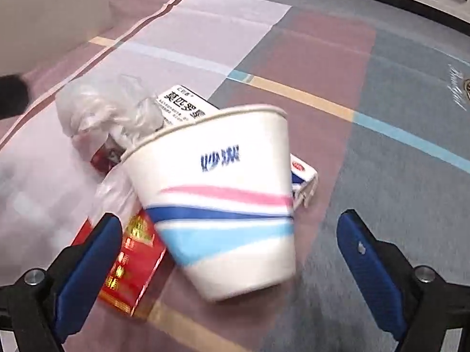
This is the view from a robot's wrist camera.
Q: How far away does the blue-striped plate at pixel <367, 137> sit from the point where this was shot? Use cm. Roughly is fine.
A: no blue-striped plate visible
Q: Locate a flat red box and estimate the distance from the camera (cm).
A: <131, 264>, 14 cm
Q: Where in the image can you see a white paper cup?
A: <227, 207>
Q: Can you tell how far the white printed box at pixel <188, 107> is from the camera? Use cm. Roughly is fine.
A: 22 cm
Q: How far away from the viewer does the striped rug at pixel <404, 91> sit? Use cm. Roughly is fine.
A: 27 cm
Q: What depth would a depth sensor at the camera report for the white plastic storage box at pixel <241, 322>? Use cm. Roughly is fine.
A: not in frame
